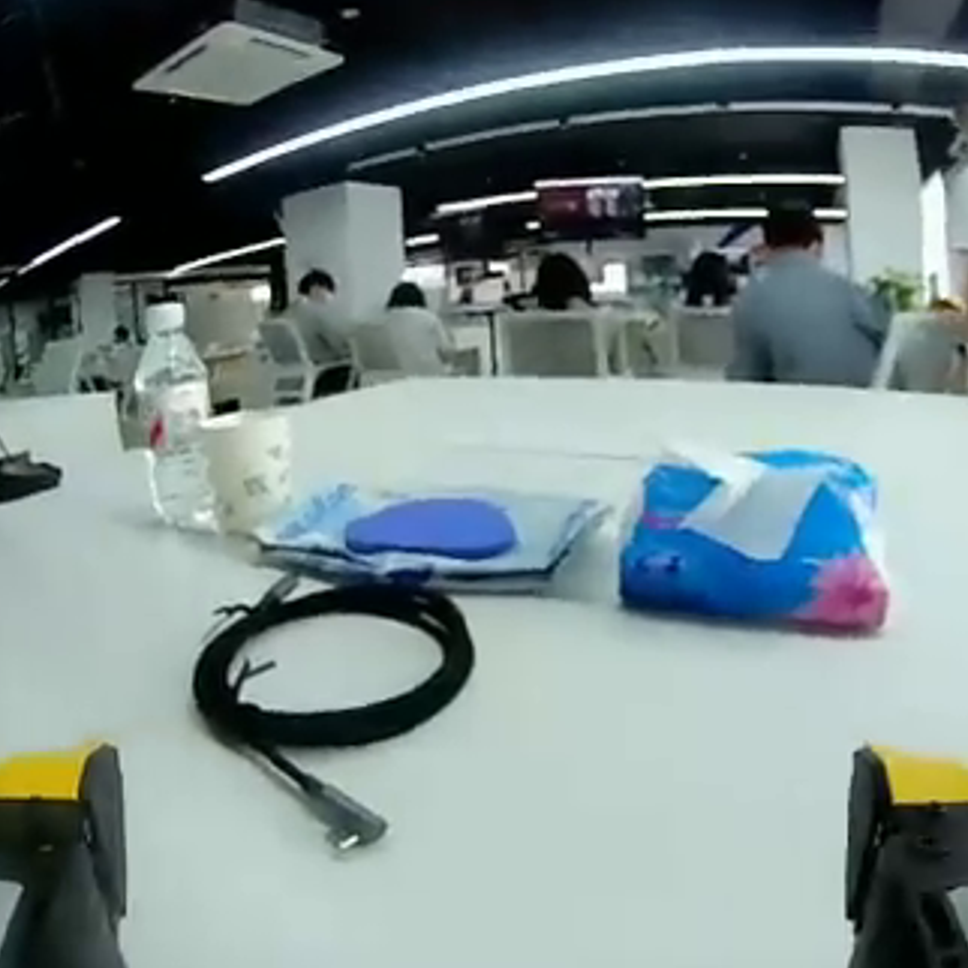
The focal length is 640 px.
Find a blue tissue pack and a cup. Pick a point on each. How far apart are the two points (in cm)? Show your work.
Blue tissue pack: at (491, 539), depth ≈ 37.6 cm
Cup: at (251, 446), depth ≈ 43.7 cm
Offset across the image ≈ 17.8 cm
Depth offset = 43.7 − 37.6 = 6.1 cm
Distance = √(offset across the image² + depth offset²) = √(17.8² + 6.1²) = 18.8 cm
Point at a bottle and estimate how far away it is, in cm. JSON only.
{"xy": [169, 380], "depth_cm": 46.2}
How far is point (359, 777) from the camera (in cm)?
20.3
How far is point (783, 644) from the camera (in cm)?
25.8
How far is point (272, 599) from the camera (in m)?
0.323
